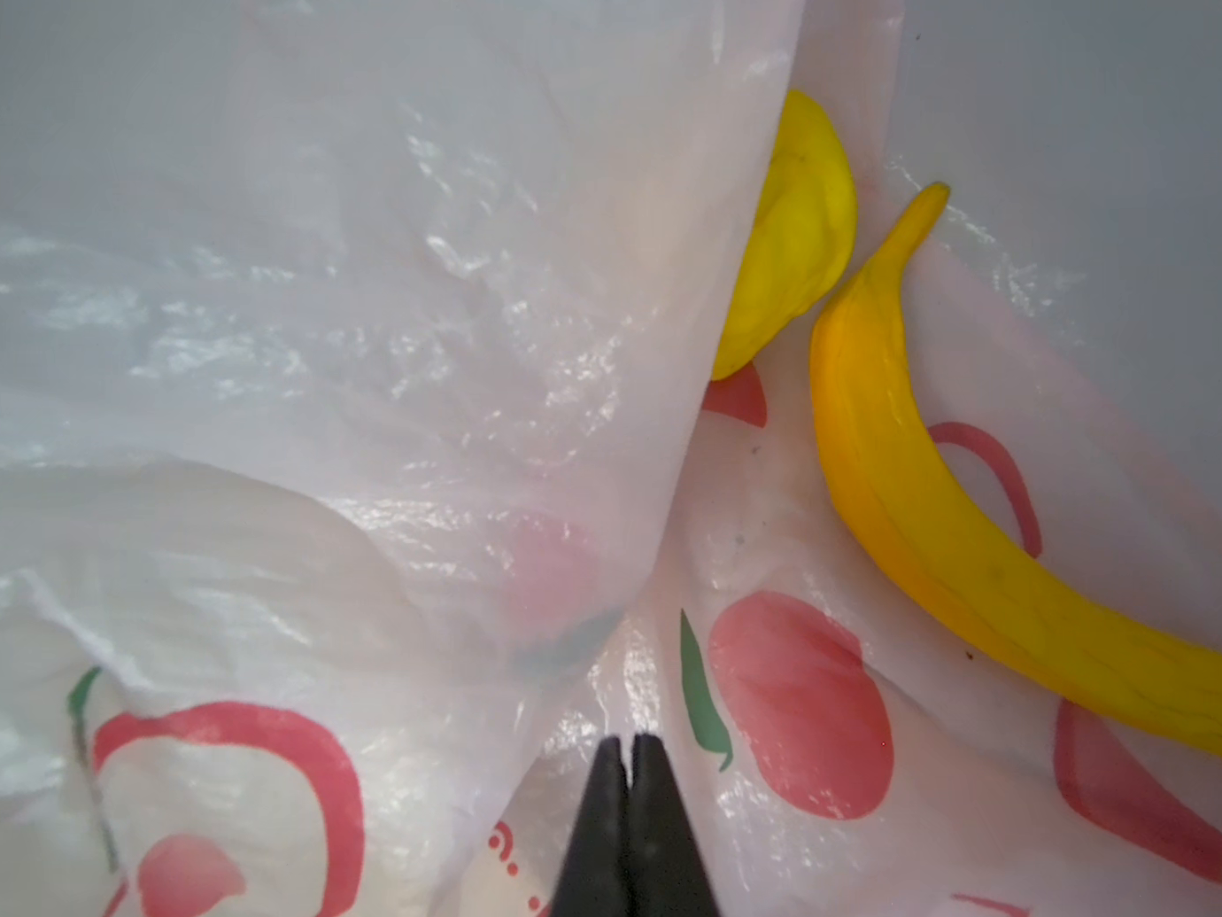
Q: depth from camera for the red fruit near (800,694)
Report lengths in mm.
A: Roughly 178mm
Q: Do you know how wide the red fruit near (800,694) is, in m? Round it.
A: Roughly 0.04m
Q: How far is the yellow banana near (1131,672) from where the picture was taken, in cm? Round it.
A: Roughly 16cm
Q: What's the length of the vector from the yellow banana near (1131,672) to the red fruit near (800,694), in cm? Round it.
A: Roughly 9cm
